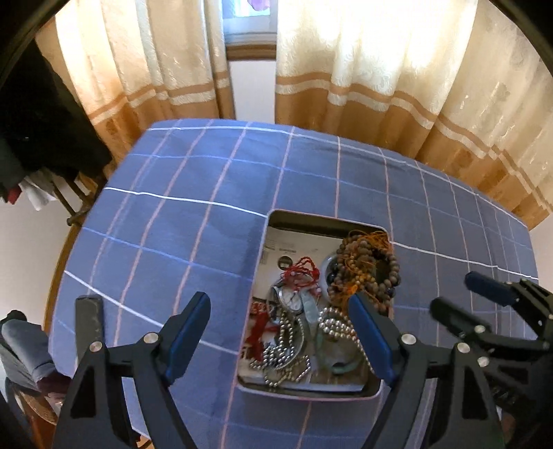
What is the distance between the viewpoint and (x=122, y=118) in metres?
0.630

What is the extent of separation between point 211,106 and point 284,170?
1.579 ft

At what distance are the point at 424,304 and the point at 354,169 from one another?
0.245 metres

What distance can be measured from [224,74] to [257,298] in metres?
0.714

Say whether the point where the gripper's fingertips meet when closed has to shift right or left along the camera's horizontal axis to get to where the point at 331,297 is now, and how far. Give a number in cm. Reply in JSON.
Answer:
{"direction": "right", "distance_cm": 5.6}

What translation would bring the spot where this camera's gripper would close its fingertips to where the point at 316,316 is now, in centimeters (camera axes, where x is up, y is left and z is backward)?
(-5.3, -4.2, -9.4)

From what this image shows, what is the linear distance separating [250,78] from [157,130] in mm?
431

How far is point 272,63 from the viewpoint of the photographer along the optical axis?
21.43 inches

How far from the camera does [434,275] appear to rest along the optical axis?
258 mm

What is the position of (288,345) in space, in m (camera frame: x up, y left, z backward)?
(-0.120, -0.011, -0.214)

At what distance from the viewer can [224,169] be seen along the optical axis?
1.066 feet

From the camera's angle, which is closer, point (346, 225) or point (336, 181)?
point (346, 225)

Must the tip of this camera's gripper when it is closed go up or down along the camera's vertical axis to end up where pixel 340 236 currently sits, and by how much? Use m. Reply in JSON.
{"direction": "up", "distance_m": 0.036}

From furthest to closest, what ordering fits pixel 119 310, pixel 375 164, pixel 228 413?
pixel 375 164, pixel 119 310, pixel 228 413

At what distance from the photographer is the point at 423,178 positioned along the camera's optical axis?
0.337m

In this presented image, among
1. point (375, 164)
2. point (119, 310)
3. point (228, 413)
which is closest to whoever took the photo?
point (228, 413)

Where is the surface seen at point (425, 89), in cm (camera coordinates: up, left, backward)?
(47.8, -47.4, -43.2)

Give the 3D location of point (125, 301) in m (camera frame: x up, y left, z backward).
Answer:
(-0.088, 0.210, -0.227)

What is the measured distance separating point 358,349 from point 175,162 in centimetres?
40.9

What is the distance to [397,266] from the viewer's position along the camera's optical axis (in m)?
0.203

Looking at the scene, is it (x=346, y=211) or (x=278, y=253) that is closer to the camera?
(x=278, y=253)

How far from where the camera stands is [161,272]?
24.9cm

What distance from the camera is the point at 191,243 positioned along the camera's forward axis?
0.269m

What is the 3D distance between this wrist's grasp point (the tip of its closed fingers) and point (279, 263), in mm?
131

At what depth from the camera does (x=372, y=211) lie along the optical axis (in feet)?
0.986

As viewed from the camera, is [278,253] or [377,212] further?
[377,212]

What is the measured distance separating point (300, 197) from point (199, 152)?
0.204m
